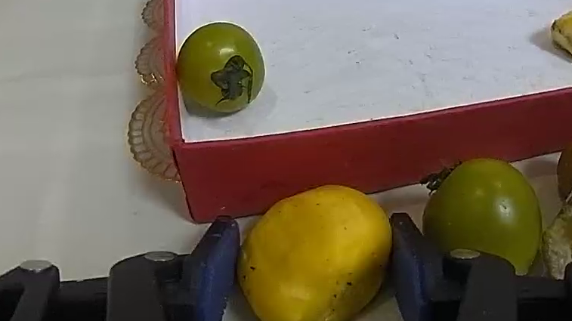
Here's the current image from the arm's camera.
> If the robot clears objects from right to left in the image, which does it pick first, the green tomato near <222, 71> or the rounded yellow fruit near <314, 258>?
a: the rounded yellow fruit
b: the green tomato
a: the rounded yellow fruit
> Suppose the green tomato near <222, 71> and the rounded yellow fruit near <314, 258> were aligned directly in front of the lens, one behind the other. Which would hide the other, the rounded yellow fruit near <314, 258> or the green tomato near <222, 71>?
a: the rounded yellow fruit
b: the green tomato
a: the rounded yellow fruit
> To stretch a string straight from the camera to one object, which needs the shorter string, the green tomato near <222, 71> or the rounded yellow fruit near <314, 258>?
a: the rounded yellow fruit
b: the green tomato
a: the rounded yellow fruit
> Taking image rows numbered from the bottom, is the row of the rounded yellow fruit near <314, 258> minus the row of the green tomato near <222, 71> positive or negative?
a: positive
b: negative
b: negative
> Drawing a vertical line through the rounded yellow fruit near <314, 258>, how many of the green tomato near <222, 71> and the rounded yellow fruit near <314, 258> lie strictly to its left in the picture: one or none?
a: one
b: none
a: one
